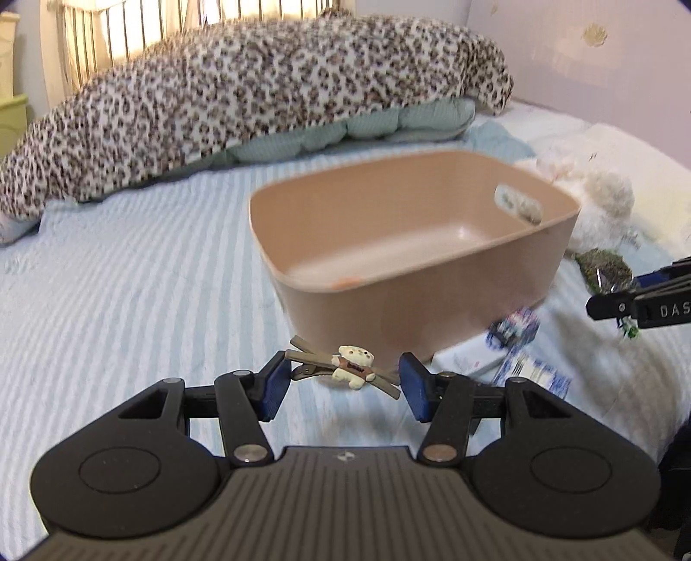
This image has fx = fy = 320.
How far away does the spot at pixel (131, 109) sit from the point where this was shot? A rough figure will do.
About 0.56 m.

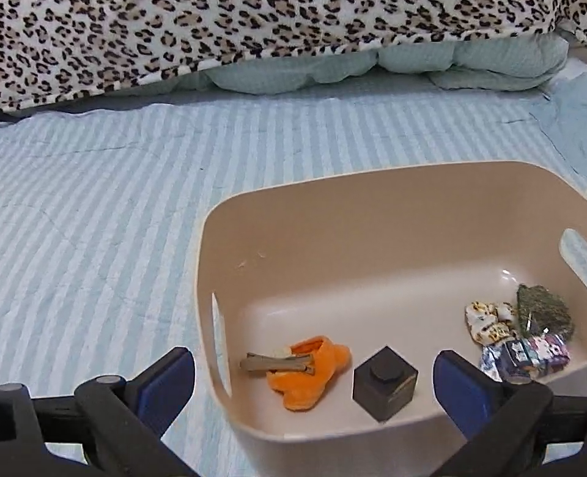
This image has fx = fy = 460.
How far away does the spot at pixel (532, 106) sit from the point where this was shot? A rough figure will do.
About 0.71 m.

